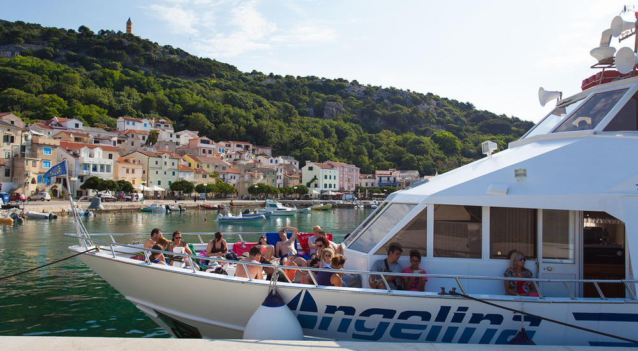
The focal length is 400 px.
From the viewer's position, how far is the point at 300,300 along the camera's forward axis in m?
5.22

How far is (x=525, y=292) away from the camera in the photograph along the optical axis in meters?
5.26

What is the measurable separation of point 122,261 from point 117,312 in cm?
358

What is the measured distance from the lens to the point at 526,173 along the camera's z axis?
5461mm

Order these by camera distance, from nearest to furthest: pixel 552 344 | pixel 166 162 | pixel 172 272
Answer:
pixel 552 344 < pixel 172 272 < pixel 166 162

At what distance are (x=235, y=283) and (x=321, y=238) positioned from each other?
1905 mm

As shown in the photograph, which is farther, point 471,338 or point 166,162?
point 166,162

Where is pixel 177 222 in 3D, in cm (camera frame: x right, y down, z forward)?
(-1301, 430, 3647)

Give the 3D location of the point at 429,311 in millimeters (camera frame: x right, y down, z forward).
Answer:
(1391, 1712, 5000)

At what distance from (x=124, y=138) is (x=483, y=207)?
76.5m

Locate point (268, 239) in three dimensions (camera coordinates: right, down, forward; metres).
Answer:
(-1.13, 1.45, 8.98)

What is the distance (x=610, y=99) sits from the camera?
6.09 m

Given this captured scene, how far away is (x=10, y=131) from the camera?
4791 cm

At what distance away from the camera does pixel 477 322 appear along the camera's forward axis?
16.4ft

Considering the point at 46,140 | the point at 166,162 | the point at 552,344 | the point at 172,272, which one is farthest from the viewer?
the point at 166,162

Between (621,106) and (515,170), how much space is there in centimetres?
202

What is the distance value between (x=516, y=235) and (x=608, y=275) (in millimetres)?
1312

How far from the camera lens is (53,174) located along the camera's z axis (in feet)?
23.3

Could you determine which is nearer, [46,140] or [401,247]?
[401,247]

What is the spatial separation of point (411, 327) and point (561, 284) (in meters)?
2.12

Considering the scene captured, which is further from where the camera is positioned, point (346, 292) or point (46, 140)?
point (46, 140)

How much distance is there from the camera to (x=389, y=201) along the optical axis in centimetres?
623

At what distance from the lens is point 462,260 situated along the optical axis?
546 cm
